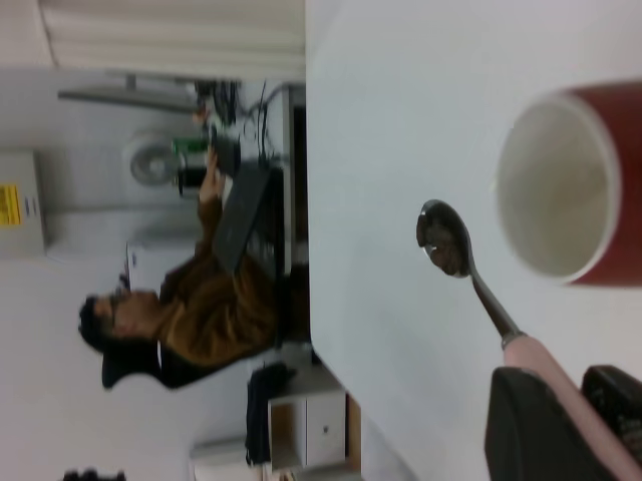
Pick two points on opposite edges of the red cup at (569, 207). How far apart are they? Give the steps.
Physical size ≈ 7.3 cm
Edges: (569, 90), (569, 282)
Size in the image = 282 - 90 = 192 px
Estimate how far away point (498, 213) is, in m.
0.283
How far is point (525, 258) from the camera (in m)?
0.266
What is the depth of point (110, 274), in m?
3.131
